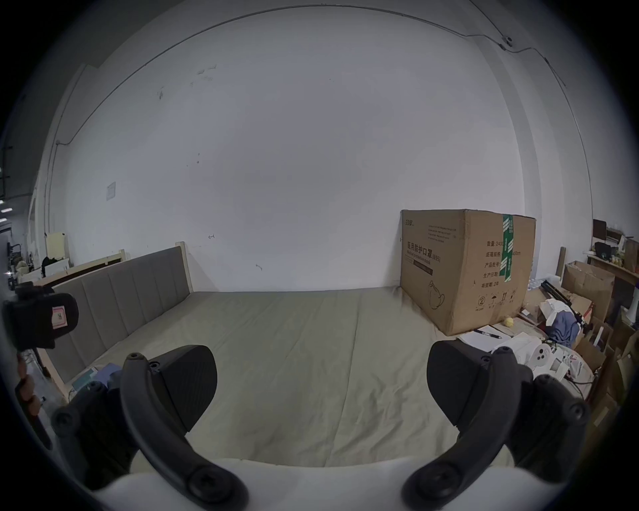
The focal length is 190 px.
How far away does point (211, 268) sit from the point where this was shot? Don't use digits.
One hundred twenty centimetres
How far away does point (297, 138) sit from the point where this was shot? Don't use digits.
One hundred two centimetres
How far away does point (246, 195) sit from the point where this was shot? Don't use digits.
One hundred ten centimetres
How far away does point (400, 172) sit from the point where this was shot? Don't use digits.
One hundred six centimetres
